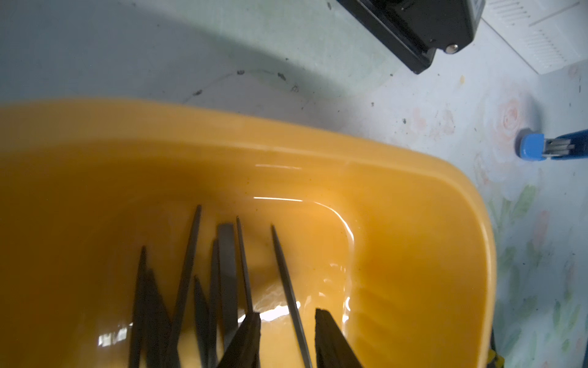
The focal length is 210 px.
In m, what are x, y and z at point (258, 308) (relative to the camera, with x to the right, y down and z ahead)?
(-0.016, 0.055, 0.110)

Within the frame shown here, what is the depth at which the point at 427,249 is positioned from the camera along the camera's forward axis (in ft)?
0.307

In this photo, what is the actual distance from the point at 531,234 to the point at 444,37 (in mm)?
266

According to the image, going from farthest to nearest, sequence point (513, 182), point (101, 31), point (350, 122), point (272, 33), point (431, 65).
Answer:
point (513, 182)
point (431, 65)
point (350, 122)
point (272, 33)
point (101, 31)

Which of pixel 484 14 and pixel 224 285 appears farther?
pixel 484 14

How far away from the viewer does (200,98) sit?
0.306 feet

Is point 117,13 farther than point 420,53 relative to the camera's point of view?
No

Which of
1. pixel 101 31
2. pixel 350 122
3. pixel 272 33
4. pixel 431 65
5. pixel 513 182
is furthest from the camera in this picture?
pixel 513 182

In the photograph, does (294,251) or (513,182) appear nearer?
(294,251)

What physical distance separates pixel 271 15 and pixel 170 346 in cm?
15.2

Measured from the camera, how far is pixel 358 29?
122 millimetres

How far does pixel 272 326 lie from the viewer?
114mm

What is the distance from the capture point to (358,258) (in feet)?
0.430

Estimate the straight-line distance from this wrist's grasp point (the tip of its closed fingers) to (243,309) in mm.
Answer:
26

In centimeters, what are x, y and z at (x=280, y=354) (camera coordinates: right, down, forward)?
(-0.4, 8.5, 11.8)

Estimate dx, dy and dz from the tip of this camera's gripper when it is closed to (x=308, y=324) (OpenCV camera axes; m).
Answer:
(0.013, 0.021, 0.029)

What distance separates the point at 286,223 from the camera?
112mm

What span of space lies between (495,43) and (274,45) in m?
0.206

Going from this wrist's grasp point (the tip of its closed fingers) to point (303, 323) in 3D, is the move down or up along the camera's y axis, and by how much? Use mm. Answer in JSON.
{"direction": "down", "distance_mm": 19}

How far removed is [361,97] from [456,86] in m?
0.098

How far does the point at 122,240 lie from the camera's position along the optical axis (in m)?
0.083

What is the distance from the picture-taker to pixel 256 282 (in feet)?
0.354

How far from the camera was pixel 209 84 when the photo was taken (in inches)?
3.71

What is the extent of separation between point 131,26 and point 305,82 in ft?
0.255

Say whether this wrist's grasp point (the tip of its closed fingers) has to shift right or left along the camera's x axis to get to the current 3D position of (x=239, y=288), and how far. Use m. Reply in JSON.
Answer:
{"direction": "left", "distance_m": 0.025}

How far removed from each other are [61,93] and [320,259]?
0.436ft

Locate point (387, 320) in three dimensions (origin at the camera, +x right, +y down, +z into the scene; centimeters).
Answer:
(5.7, 6.6, 11.8)
